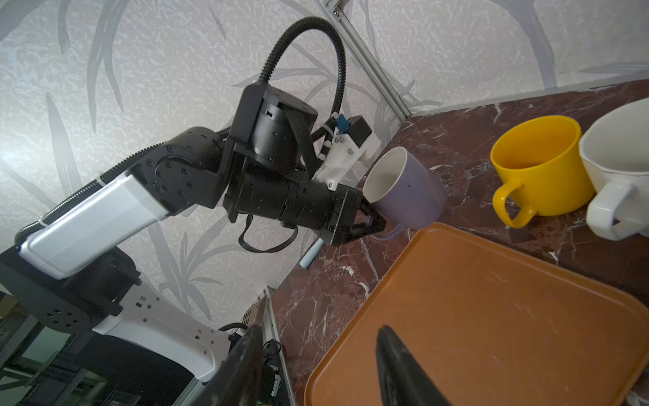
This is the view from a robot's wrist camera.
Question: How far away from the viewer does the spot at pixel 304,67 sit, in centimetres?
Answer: 67.6 cm

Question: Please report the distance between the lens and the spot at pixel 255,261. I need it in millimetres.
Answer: 753 mm

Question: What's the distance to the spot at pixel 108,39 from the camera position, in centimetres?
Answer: 52.3 cm

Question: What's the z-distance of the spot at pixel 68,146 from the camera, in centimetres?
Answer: 54.0 cm

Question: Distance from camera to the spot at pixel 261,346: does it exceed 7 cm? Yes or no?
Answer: yes

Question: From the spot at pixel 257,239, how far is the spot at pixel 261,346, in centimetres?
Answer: 67.1 cm

